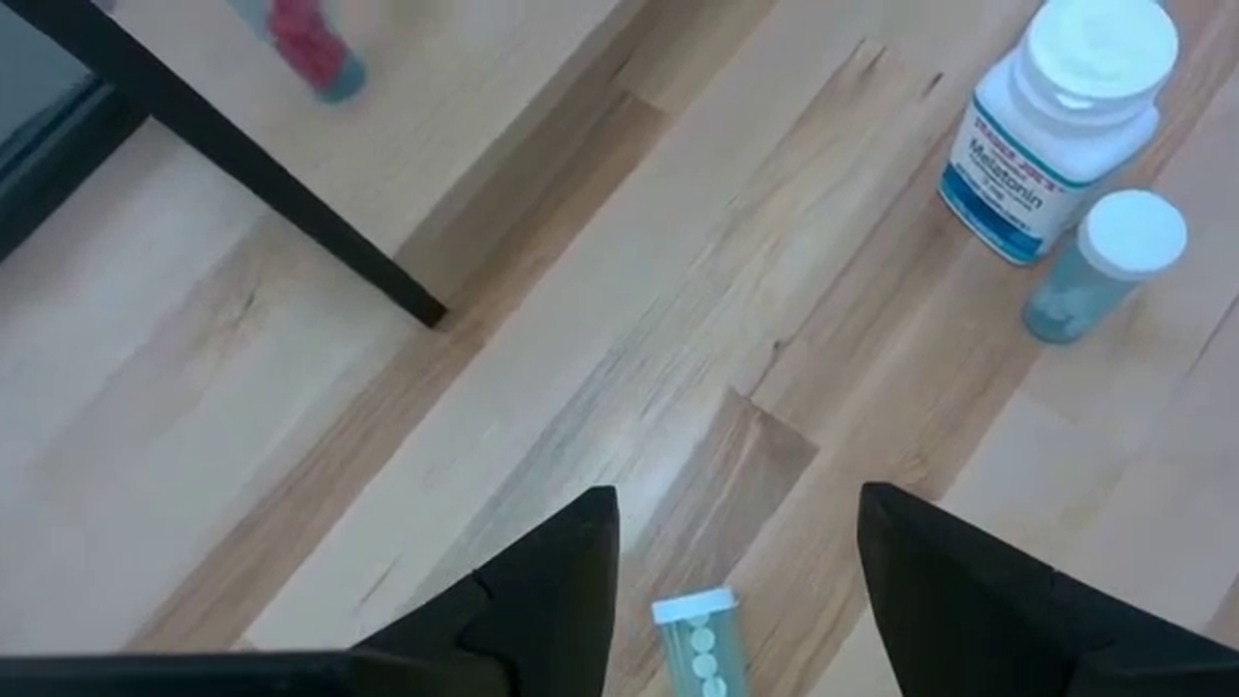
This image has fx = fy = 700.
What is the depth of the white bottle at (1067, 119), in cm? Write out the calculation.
True size: about 4.9 cm
Opposite edges: (997, 61), (1122, 165)
Apparent size = sqrt((1122 - 997)^2 + (165 - 61)^2) = 163 px
Depth = focal length * true size / apparent size = 700 * 4.9 / 163 = 21.0 cm
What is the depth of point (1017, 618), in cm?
6.4
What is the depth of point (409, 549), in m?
0.262
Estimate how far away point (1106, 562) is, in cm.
22.9
